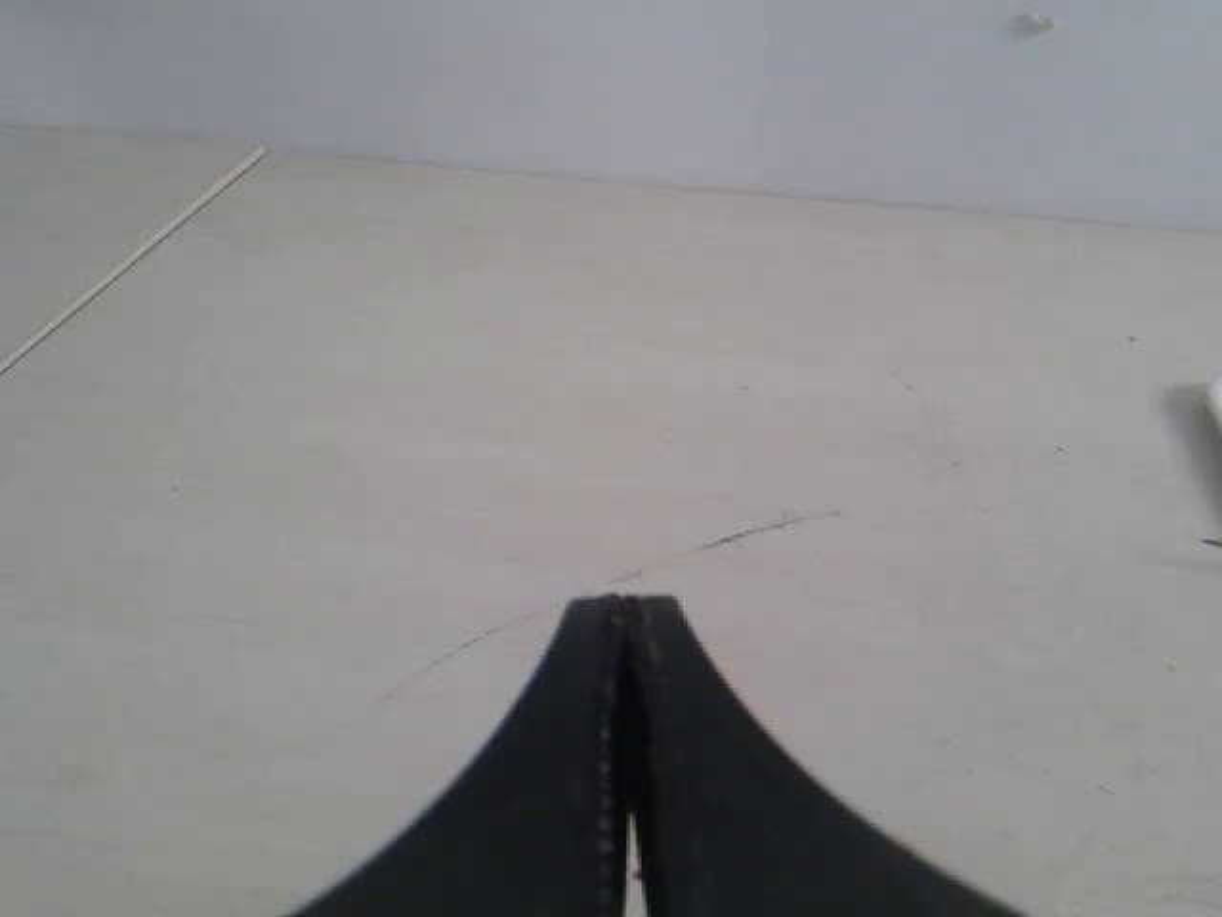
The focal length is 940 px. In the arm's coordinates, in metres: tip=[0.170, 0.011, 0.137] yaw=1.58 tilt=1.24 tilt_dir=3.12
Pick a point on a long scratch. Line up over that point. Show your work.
Long scratch: pixel (764, 530)
Spot straight below the gripper: below the image
Error right in the image ~ 0.077 m
Error up in the image ~ 0.195 m
Image right, in the arm's axes = (cos(yaw), sin(yaw)) = (cos(1.58), sin(1.58)) = (-0.009, 1.000)
Image up, in the arm's axes = (-sin(yaw), cos(yaw)) = (-1.000, -0.009)
Move = error right * image right + error up * image up = 0.077 * (-0.009, 1.000) + 0.195 * (-1.000, -0.009) = (-0.196, 0.075) m
Target = tip + move = (0.170, 0.011) + (-0.196, 0.075) = (-0.026, 0.086) m
Length of the move = sqrt((-0.196)**2 + 0.075**2) = 0.210 m
Lined up already (within 0.02 m)? 0.210 >= 0.02, so no
